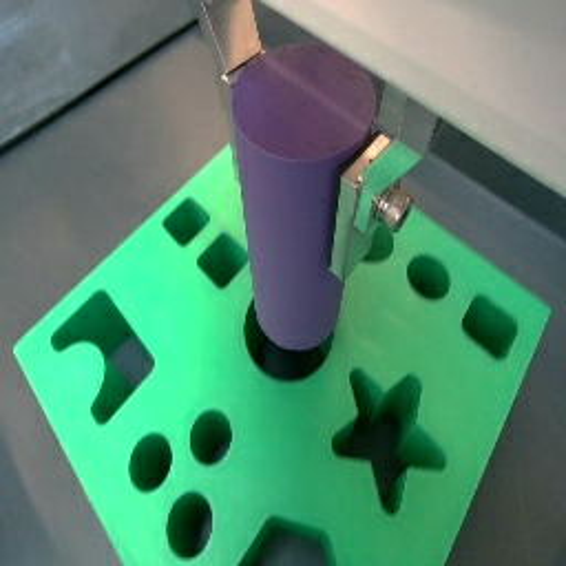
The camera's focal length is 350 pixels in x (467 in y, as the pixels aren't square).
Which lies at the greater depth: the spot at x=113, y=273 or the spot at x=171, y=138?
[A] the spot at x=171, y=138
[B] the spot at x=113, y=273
A

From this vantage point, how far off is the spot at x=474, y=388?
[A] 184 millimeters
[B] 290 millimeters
A

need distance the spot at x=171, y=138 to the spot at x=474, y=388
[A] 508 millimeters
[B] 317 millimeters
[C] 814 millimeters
B

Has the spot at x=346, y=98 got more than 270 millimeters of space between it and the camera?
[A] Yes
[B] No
B

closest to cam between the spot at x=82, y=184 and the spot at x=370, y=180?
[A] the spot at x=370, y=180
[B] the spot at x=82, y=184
A

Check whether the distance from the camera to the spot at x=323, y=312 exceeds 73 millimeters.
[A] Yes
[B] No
A

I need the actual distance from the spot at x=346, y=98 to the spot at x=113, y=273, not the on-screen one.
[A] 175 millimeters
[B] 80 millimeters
A

